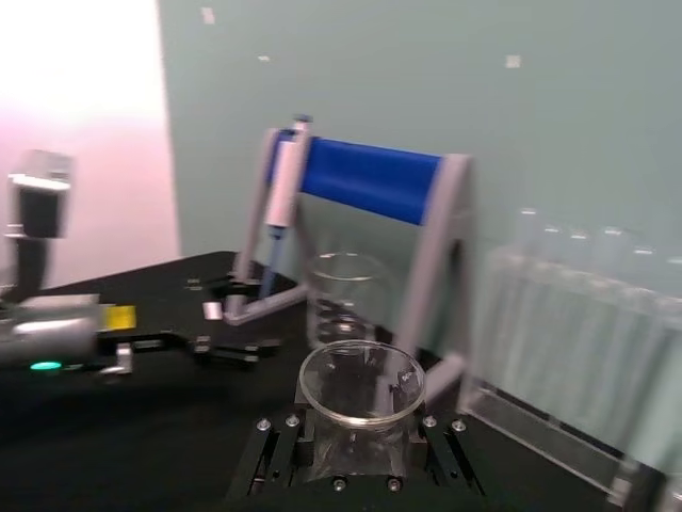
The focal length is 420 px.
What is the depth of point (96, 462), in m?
0.368
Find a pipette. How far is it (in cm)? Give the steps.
Location: (292, 155)
Edges: (268, 204), (294, 209)
Apparent span = √((294 - 268)² + (209 - 204)²) = 26 px
Real span ≈ 3.3 cm
Distance from the camera = focal length · real span / apparent span = 420 · 3.3 / 26 = 53.3 cm
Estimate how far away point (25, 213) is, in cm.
24.1
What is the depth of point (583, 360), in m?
0.419
